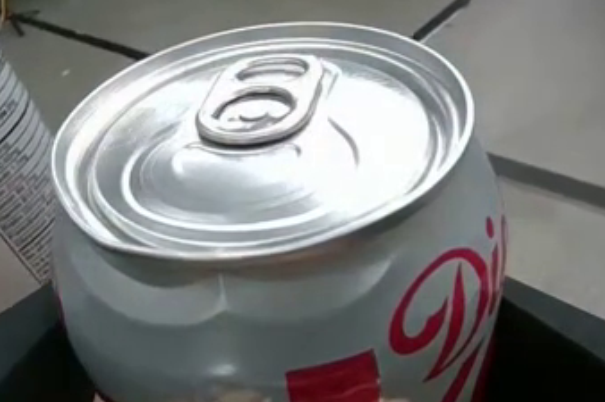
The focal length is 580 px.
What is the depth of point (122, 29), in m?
3.233
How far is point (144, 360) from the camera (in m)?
0.068
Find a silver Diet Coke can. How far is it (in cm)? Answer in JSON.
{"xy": [280, 245], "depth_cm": 6.2}
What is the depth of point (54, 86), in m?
2.949
